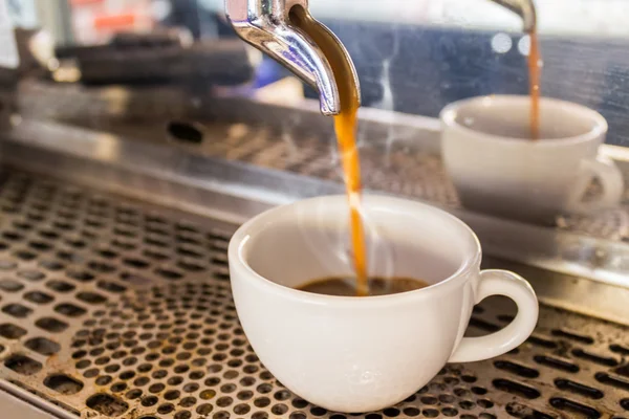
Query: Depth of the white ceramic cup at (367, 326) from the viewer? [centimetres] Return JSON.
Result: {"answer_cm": 32.5}
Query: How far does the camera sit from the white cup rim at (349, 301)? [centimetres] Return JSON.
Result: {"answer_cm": 32.4}
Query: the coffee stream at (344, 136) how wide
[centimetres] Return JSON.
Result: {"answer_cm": 0.6}
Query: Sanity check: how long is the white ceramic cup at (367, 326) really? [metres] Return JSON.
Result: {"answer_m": 0.096}
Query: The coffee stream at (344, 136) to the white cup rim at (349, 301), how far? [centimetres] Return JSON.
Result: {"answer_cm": 6.6}
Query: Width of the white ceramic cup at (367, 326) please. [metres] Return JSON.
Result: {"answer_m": 0.068}
